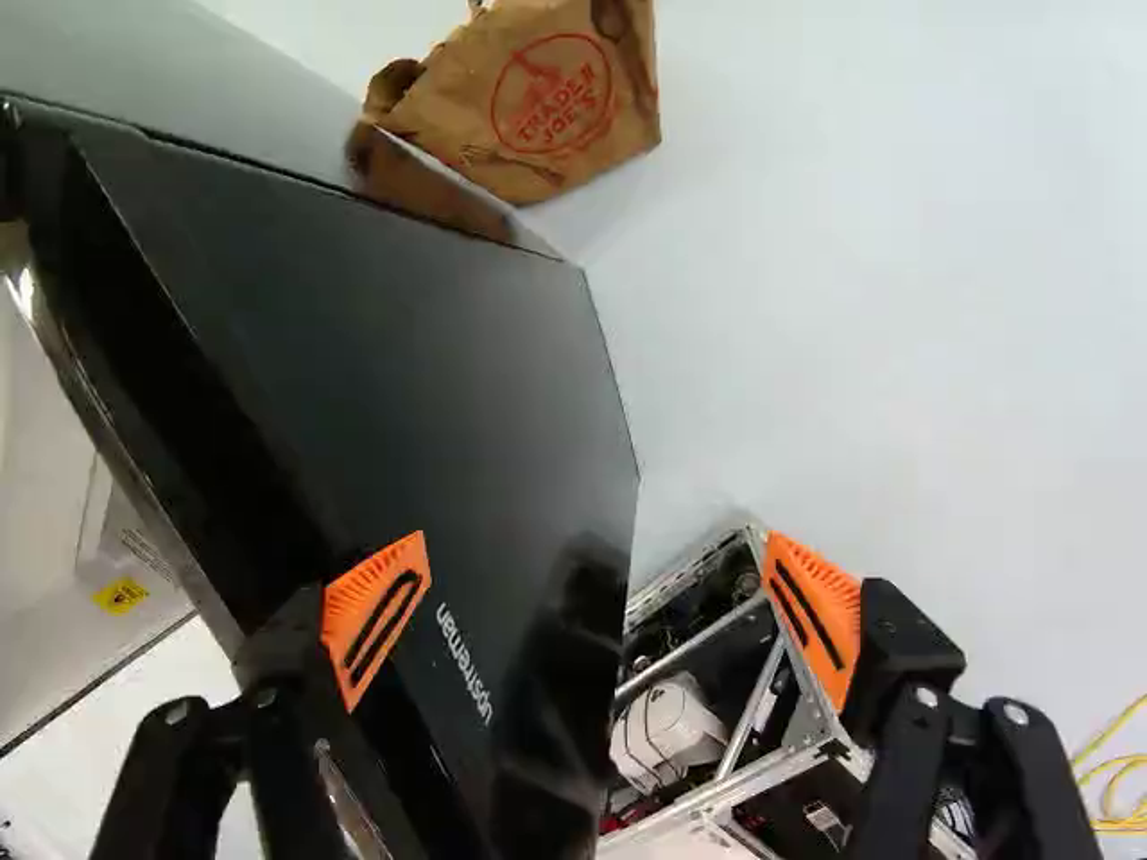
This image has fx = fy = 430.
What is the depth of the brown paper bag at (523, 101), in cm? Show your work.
Actual size ≈ 42.2 cm
Edge pixels: (366, 101), (656, 101)
Apparent size = 656 - 366 = 290 px
Distance from the camera = focal length × actual size / apparent size = 430 × 42.2 / 290 = 62.6 cm
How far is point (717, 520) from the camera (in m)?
0.98
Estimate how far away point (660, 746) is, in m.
0.62
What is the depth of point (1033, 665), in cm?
96.7
